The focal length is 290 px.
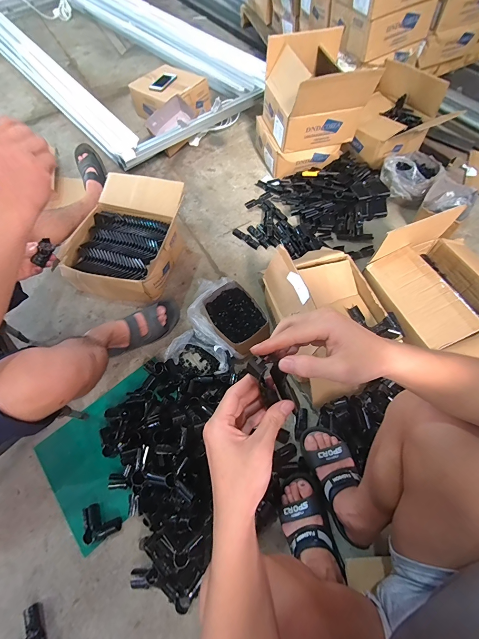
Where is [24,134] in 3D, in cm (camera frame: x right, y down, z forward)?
(-30.3, -26.1, 40.9)

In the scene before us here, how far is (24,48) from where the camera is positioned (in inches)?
62.11

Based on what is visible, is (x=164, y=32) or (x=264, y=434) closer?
(x=264, y=434)

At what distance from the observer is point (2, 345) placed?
0.73m

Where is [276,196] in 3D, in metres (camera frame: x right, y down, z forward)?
(0.156, -0.513, 1.207)

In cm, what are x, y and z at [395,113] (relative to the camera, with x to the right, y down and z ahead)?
(66.2, -87.5, 123.0)

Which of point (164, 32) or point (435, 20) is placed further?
point (164, 32)

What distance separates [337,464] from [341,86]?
3.799 ft

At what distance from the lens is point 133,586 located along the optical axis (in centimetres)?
63.2

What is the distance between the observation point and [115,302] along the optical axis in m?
1.03

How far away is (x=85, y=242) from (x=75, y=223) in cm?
8.1

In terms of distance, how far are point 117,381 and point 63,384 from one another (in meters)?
0.46

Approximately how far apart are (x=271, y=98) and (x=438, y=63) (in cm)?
88.6

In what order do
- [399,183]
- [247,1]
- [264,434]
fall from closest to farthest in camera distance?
[264,434]
[399,183]
[247,1]

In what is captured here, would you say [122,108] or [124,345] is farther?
[122,108]

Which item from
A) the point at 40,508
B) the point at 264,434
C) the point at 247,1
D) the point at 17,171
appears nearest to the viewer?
the point at 264,434

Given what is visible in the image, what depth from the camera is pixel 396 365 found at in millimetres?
312

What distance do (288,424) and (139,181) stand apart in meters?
0.96

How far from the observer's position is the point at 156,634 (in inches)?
24.12

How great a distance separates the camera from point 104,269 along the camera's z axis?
3.147 feet

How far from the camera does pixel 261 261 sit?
1.09 metres

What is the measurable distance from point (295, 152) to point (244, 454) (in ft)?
3.94

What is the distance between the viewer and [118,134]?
1.14 meters
